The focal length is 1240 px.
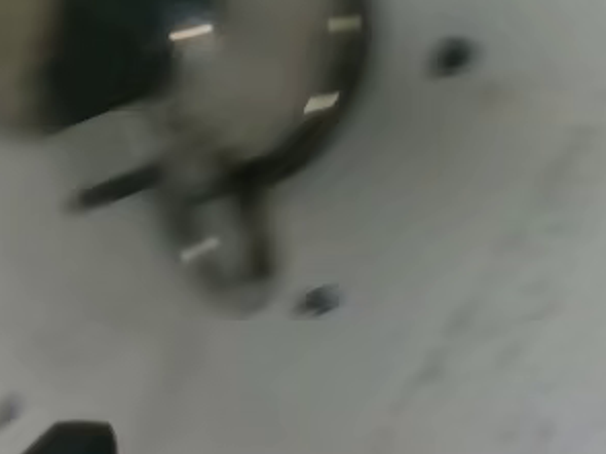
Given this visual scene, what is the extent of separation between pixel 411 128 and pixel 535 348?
0.198ft

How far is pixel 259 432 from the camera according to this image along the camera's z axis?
315mm

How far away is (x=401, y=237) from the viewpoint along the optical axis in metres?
0.30

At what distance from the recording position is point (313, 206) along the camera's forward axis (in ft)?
1.01

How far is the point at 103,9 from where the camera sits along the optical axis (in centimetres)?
23.0

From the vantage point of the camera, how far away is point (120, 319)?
0.32 m

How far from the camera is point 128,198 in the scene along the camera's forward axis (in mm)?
321

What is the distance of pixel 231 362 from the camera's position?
1.037ft

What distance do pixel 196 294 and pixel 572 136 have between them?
4.01 inches

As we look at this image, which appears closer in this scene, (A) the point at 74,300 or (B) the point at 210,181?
(B) the point at 210,181

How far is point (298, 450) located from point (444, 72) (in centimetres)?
10.0

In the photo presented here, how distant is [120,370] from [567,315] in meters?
0.12

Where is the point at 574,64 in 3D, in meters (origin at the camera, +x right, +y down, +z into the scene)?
(0.064, -0.038, 0.289)

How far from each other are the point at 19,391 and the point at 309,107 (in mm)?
111

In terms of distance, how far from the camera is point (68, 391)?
32.9 cm

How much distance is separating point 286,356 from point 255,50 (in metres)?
0.09

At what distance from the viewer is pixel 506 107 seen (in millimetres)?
294

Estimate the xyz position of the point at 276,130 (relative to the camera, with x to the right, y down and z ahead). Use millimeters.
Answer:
(-6, -22, 282)

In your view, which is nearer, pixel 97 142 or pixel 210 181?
pixel 210 181

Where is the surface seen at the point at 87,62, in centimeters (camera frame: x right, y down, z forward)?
(-4.0, -3.0, 23.1)
